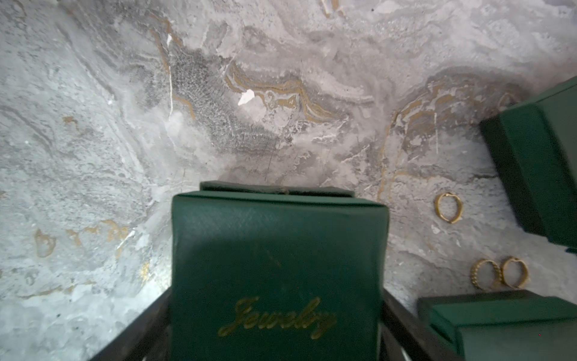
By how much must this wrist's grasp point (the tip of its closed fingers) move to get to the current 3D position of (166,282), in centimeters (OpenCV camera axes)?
(-7.3, 1.3, 3.7)

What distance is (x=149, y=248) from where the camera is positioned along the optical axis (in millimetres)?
132

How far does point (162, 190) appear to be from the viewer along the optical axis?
13.4 centimetres

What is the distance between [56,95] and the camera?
5.15 inches

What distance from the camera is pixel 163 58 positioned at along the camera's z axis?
0.445 ft

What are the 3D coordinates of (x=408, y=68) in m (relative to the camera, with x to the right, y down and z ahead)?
(0.096, -0.074, 0.146)

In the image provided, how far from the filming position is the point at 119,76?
5.26 inches

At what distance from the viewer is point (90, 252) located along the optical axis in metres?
0.13

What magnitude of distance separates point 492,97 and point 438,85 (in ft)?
0.14

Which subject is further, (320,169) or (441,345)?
(320,169)

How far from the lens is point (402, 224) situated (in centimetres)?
14.3

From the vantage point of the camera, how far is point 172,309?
0.07 meters

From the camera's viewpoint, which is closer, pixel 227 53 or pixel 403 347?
pixel 403 347

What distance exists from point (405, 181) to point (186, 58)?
17.2 cm

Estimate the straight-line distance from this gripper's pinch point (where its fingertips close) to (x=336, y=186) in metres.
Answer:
0.08

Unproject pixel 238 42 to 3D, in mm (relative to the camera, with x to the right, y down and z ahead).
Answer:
(-26, -87, 139)

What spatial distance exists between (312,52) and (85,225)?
0.610 feet

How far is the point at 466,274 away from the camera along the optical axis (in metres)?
0.15

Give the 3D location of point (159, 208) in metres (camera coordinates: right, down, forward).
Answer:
(-0.077, 0.018, 0.133)

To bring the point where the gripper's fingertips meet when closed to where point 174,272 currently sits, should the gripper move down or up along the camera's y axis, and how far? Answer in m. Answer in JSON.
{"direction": "up", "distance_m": 0.019}

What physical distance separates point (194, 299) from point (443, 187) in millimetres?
171

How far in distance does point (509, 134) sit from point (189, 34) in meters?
0.22

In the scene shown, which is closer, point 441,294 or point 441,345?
point 441,345

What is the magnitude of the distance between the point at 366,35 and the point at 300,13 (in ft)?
0.16

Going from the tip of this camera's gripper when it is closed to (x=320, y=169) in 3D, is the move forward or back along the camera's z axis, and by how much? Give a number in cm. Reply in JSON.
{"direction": "forward", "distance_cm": 4.5}
